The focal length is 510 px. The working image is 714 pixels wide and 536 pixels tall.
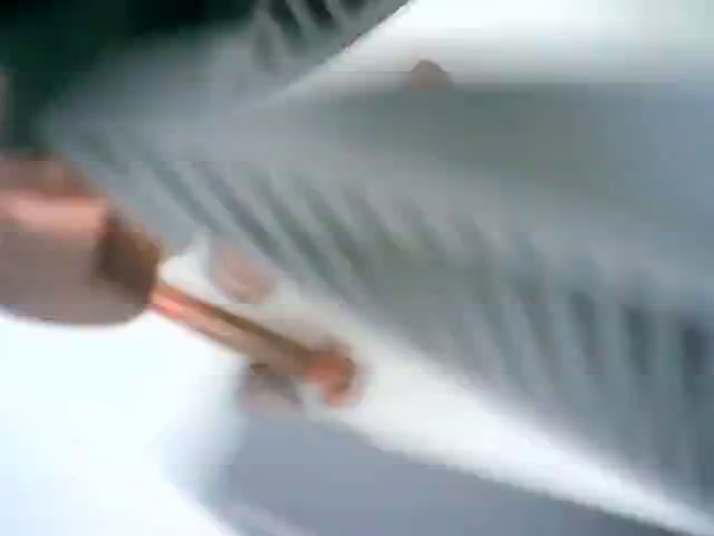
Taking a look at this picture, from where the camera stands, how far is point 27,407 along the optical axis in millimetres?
262

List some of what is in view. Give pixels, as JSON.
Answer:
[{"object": "copper bolt", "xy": [241, 335]}]
